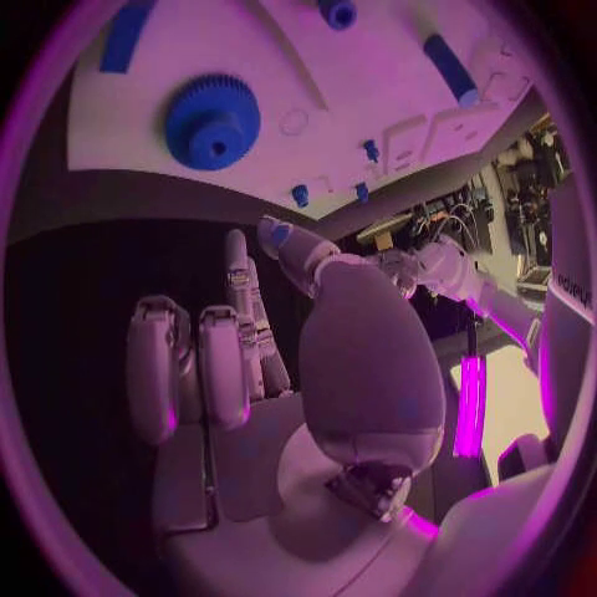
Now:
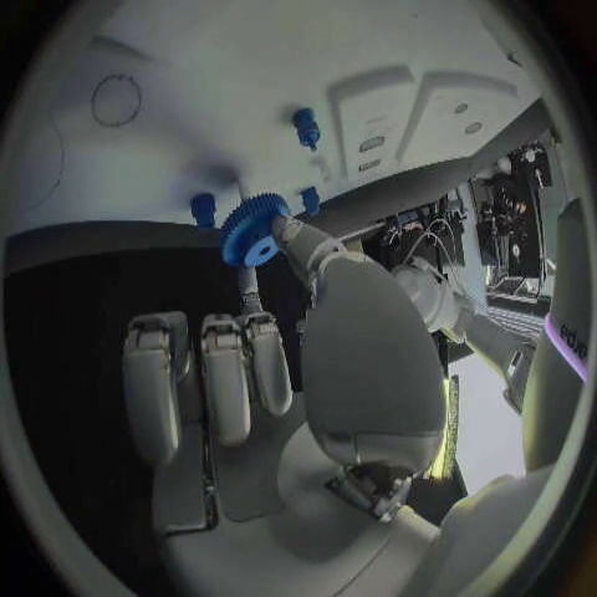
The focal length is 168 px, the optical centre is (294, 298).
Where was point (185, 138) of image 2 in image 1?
[311, 151]
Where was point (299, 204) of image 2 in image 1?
[353, 194]
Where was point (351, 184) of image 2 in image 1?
[390, 179]
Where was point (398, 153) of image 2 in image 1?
[421, 158]
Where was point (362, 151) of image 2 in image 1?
[398, 159]
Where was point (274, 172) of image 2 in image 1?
[344, 173]
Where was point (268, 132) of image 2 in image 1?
[349, 151]
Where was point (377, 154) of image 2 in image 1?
[407, 160]
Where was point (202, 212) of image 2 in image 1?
[301, 197]
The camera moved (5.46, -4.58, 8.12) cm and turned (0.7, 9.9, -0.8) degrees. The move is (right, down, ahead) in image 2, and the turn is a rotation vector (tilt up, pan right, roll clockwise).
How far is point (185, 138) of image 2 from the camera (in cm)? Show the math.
Same point in image 1: (311, 151)
Lens distortion: too large to triangulate
Estimated depth: about 6.6 cm
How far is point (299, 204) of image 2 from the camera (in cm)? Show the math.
Same point in image 1: (353, 194)
Lens distortion: too large to triangulate
Estimated depth: about 22.5 cm
